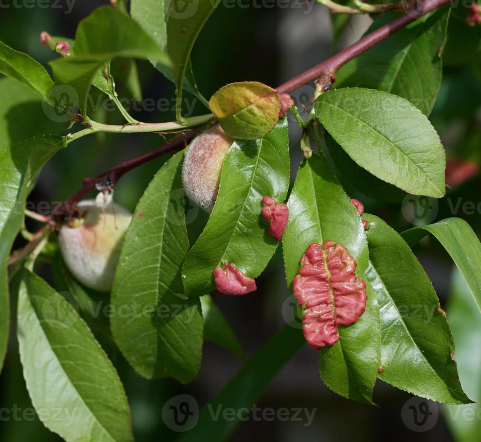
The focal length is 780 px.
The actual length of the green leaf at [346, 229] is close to 8.9 cm.
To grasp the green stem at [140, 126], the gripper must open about 0.3 cm.
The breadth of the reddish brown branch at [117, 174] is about 0.5 cm.
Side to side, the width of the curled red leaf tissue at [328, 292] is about 2.5 cm.
